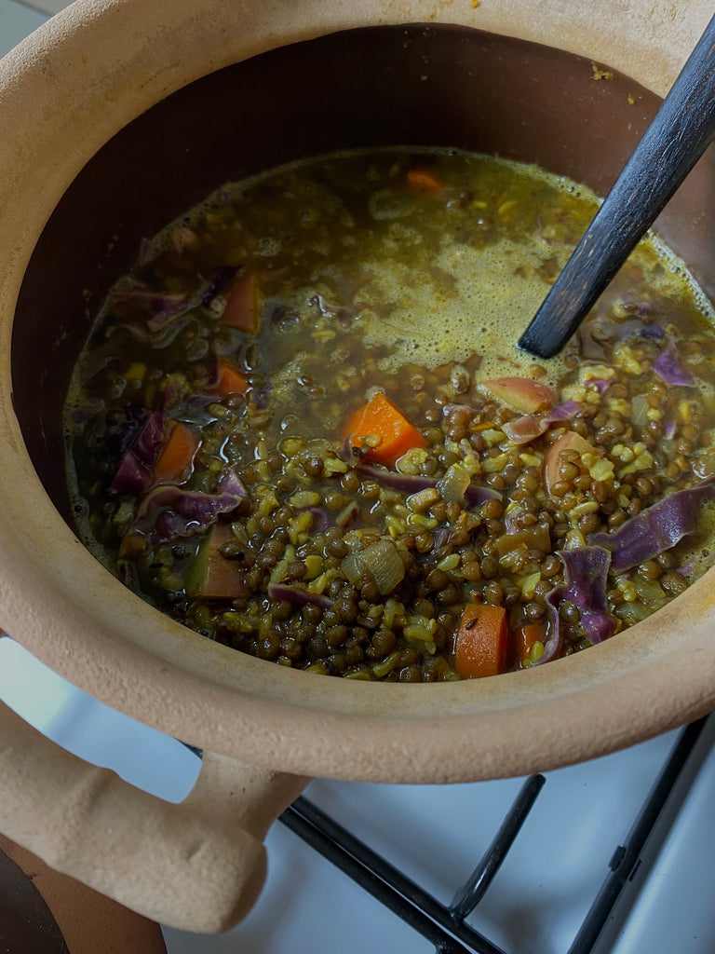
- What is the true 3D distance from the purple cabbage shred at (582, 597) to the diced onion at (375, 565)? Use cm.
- Measured in 3D, the distance from the purple cabbage shred at (582, 597) to the diced onion at (375, 565) is 5.8 centimetres.
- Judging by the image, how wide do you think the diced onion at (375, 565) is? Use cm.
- Width-wise, the diced onion at (375, 565) comes in at 1.7 centimetres.
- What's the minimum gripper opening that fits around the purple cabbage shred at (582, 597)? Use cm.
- The span of the purple cabbage shred at (582, 597) from edge to edge is 1.6 centimetres.
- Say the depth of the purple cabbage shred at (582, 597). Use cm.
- Seen from the camera, the purple cabbage shred at (582, 597) lies at a depth of 34.9 centimetres.
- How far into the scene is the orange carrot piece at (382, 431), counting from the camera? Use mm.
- The z-distance from the camera to the orange carrot piece at (382, 431) is 377 millimetres.
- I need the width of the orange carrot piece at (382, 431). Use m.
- Edge to edge, the orange carrot piece at (382, 431) spans 0.018 metres.
